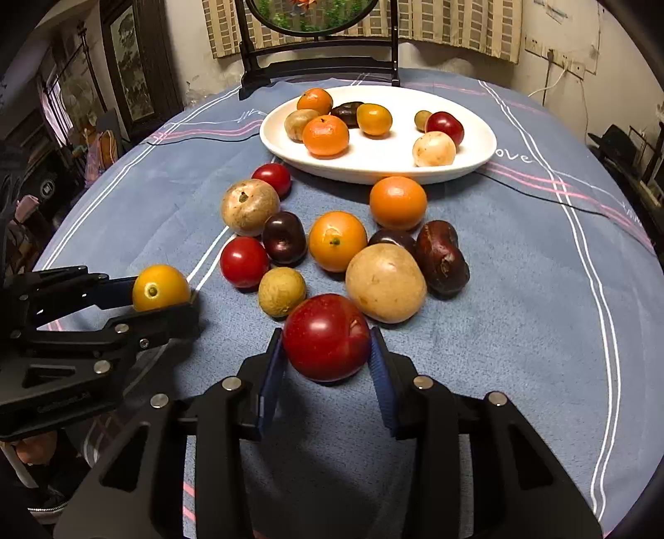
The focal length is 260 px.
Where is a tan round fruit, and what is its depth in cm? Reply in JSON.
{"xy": [386, 285], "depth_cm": 11.1}
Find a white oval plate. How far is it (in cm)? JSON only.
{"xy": [369, 159], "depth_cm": 22.3}
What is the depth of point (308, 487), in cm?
8.3
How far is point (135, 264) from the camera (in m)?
0.17
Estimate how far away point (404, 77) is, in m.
0.45
